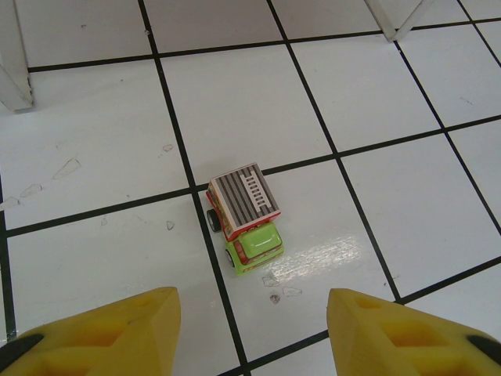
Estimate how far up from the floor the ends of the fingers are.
The fingertips are 3.1 inches off the floor.
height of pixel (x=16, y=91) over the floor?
Relative to the floor, the height of pixel (x=16, y=91) is 0.7 inches.
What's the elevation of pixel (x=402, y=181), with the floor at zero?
Measured up from the floor, pixel (x=402, y=181) is at 0.0 inches.
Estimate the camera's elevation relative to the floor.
The lens's height over the floor is 6.9 inches.
